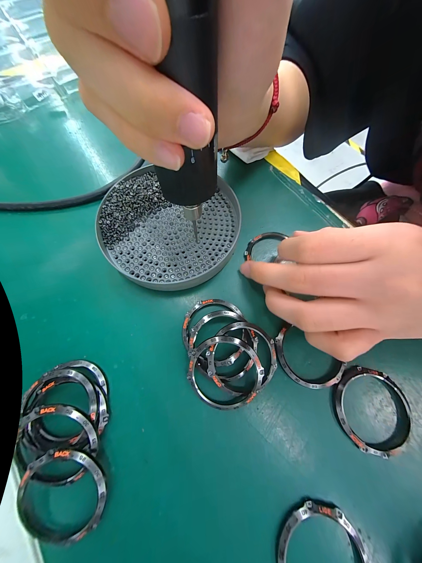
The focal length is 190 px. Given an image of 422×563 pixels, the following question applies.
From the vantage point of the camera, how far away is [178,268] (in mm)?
146

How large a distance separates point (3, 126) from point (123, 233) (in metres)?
0.222

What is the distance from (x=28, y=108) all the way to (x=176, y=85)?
286 mm

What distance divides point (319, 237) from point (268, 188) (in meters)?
0.109

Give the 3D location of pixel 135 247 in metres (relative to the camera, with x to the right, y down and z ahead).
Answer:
(-0.062, -0.028, 0.152)

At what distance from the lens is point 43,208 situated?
169mm

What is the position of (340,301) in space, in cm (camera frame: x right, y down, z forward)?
(7.1, 1.1, 10.2)

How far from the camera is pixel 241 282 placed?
0.496 feet

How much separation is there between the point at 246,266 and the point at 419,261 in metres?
0.091

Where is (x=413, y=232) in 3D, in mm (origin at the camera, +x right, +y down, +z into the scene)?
(98, -24, 90)

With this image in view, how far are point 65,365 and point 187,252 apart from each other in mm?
116

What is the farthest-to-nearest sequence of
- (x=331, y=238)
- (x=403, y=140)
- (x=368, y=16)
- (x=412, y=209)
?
1. (x=412, y=209)
2. (x=403, y=140)
3. (x=368, y=16)
4. (x=331, y=238)

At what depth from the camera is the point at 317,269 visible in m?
0.103

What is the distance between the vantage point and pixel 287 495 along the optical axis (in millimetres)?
117

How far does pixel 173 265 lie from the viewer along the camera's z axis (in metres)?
0.147

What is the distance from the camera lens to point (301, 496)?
0.359ft

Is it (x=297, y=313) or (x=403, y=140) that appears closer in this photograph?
(x=297, y=313)

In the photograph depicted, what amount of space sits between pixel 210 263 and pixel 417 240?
0.376 feet

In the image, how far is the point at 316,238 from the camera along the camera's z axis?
0.103 meters

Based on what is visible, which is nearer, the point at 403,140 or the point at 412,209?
the point at 403,140

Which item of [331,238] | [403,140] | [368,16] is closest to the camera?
[331,238]

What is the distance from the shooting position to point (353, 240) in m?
0.094
